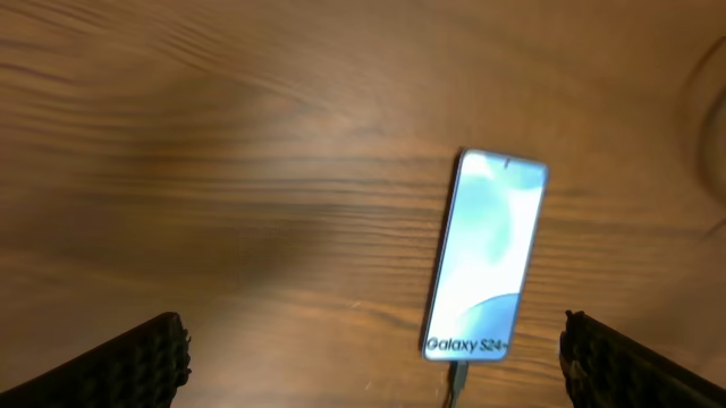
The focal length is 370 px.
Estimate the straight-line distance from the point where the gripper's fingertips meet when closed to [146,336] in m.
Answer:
0.049

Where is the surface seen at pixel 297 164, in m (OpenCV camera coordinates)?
(-0.042, -0.025, 0.232)

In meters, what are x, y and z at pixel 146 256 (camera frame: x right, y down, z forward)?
(-0.128, 0.031, 0.216)

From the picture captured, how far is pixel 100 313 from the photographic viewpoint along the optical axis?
0.213 meters

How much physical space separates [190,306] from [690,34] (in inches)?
17.31

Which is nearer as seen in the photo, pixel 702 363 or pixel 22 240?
pixel 22 240

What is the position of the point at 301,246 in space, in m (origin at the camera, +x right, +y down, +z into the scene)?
(-0.041, 0.027, 0.241)

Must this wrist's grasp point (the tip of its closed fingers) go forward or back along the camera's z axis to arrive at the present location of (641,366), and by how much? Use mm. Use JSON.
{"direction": "back", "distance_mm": 26}

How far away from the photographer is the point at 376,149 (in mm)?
245

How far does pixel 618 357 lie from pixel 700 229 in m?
0.380

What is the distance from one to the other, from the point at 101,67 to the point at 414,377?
11.27 inches

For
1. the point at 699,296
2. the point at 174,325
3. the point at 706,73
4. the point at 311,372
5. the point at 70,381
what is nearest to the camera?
the point at 70,381

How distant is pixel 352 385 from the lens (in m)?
0.267

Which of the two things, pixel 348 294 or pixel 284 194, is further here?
pixel 348 294

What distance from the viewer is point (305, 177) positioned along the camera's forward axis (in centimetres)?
23.5

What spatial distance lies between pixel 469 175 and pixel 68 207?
0.800ft

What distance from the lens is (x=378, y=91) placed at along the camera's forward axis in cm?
24.0

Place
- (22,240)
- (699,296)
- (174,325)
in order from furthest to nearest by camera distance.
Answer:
(699,296), (22,240), (174,325)

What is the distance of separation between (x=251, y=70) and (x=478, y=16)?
0.157m

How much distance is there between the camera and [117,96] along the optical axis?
20.0 cm

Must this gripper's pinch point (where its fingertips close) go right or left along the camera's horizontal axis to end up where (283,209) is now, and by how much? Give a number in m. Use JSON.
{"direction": "left", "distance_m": 0.050}

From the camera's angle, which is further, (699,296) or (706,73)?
(699,296)

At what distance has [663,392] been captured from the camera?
0.063 meters

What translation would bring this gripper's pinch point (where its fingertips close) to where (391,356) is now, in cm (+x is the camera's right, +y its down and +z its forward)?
(2.2, 7.9, 17.7)

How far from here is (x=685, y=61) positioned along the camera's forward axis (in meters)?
0.309

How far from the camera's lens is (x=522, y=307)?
0.299 meters
